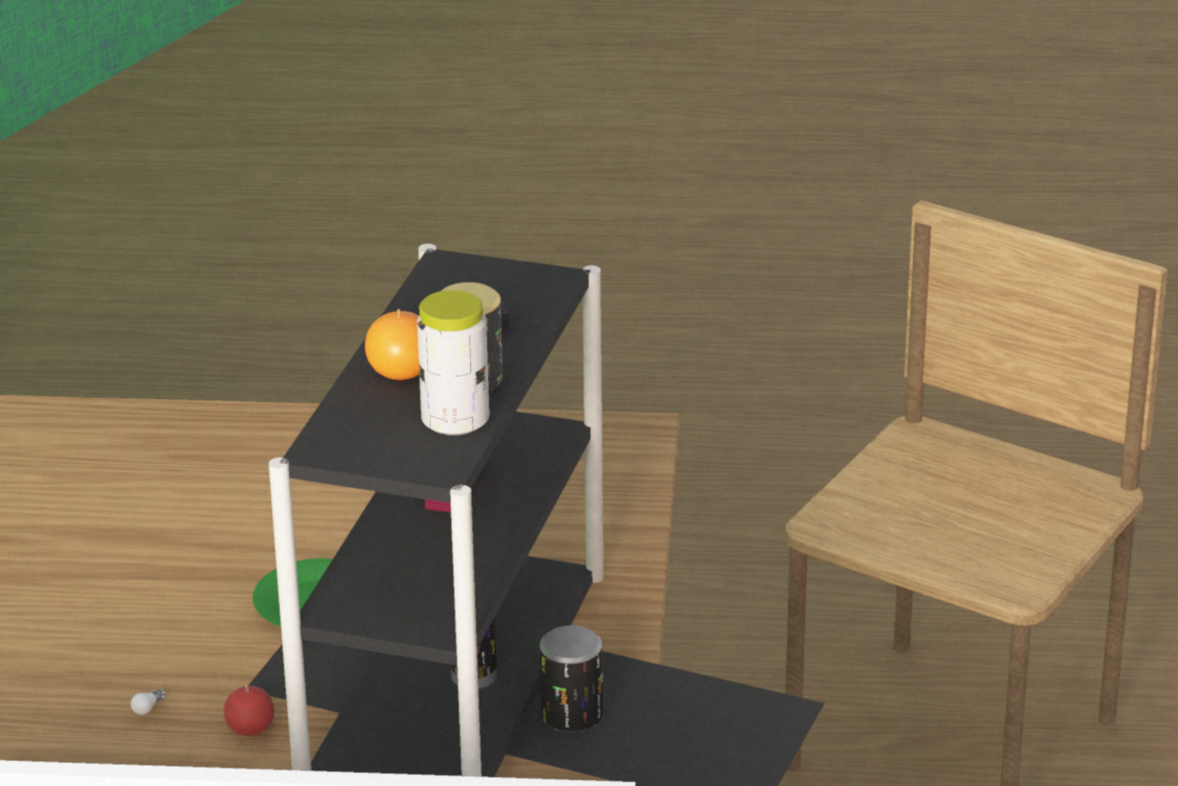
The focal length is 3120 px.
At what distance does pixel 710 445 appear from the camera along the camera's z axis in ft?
19.258

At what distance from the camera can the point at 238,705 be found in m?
3.702

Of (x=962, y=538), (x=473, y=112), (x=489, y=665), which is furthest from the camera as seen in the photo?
(x=473, y=112)

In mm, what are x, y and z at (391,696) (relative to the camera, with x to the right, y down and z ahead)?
(-238, 366, 3768)

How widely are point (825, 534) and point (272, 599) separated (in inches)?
44.66

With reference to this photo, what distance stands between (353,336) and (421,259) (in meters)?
2.447

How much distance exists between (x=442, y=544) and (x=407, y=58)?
3.802 m

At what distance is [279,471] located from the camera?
3.403 m

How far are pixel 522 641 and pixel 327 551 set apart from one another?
345mm

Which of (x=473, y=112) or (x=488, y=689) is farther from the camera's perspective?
(x=473, y=112)

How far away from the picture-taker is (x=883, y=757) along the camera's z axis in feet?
16.612

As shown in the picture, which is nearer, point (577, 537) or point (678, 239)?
point (577, 537)

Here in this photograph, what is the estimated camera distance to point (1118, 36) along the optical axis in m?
7.390

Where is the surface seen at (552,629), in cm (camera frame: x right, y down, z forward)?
(-4.5, 29.4, 388.2)

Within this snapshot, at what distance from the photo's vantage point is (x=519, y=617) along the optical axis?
12.810 ft

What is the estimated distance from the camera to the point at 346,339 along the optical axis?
20.413 ft

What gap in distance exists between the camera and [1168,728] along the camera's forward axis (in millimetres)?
5120
